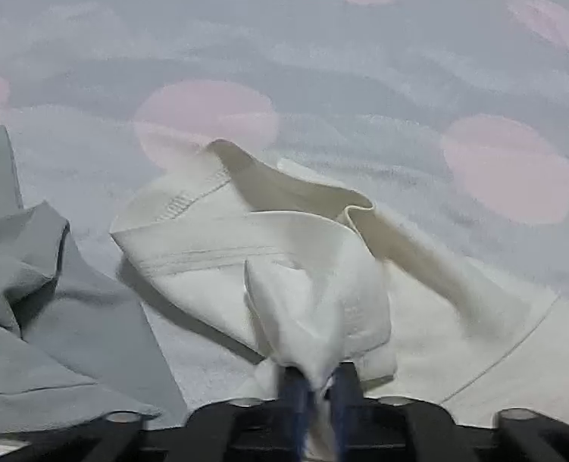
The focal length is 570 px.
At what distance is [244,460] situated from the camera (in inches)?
3.67

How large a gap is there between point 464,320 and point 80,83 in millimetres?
224

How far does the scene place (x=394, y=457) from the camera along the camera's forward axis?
9.6cm

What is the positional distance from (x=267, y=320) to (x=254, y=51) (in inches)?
7.28

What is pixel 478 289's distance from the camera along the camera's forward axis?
0.172m

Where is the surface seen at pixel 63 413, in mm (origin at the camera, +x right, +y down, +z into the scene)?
(-69, 56, 158)

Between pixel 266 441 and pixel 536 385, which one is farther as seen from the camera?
pixel 536 385

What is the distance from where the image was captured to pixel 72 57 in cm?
29.2

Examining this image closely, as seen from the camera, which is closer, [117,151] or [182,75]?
[117,151]

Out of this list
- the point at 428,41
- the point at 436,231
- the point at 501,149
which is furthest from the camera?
the point at 428,41

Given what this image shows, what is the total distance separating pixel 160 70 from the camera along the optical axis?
0.933 ft

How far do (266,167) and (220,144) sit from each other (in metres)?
0.022

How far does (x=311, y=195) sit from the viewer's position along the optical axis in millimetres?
193

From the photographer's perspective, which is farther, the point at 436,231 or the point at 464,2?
the point at 464,2

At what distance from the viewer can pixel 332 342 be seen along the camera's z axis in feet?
0.489

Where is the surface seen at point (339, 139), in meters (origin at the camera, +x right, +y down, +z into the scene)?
(0.025, -0.042, 0.257)

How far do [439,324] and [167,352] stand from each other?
0.090 metres

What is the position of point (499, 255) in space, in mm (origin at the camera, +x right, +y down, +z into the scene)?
(89, 10, 220)

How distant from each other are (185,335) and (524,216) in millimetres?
155

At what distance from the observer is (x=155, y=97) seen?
270 mm

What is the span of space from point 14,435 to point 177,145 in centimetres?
14.4

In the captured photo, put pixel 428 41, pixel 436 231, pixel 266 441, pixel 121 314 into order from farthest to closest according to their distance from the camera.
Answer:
pixel 428 41 → pixel 436 231 → pixel 121 314 → pixel 266 441

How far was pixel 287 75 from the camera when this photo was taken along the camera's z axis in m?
0.284
